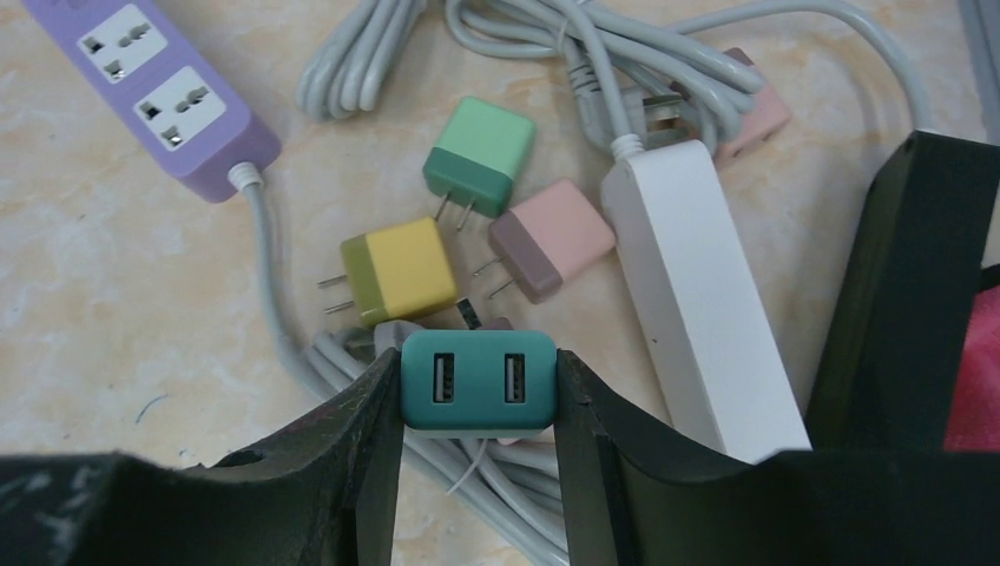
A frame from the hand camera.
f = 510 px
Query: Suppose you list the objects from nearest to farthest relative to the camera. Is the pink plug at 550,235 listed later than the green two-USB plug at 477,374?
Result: yes
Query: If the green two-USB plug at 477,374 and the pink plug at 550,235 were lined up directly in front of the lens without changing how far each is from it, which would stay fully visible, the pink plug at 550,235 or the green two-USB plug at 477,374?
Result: the green two-USB plug
